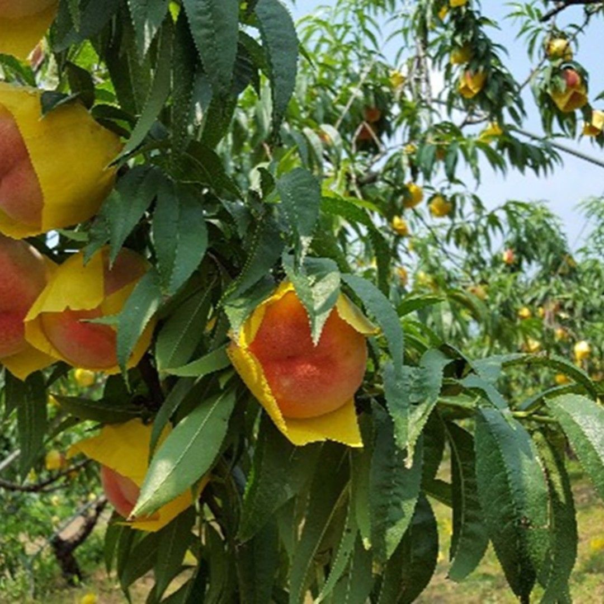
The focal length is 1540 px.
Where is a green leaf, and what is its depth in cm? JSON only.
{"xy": [513, 496], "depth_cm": 95.8}
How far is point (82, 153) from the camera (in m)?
1.062
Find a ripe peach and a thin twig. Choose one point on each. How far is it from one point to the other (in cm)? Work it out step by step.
Ripe peach: at (308, 362), depth ≈ 103.7 cm
Thin twig: at (354, 93), depth ≈ 358.2 cm
Gap across the image ≈ 53.8 cm
Depth gap = 358.2 − 103.7 = 254.5 cm
Distance = √(gap across the image² + depth gap²) = √(53.8² + 254.5²) = 260.1 cm
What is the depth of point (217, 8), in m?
0.972
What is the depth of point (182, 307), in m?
1.105
